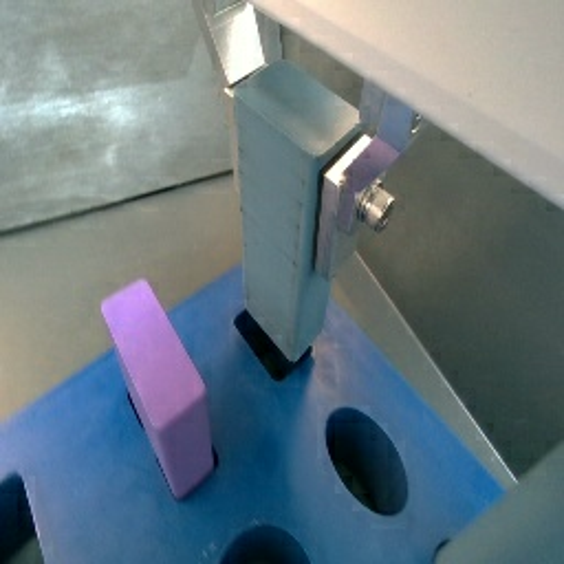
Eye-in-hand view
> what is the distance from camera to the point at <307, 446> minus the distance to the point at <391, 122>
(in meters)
0.071
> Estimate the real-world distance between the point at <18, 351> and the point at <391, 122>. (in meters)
0.268
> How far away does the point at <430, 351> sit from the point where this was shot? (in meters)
0.268
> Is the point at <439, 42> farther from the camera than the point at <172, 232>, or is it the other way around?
point at <172, 232>
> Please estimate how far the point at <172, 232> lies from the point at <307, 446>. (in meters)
0.209
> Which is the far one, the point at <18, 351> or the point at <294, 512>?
point at <18, 351>
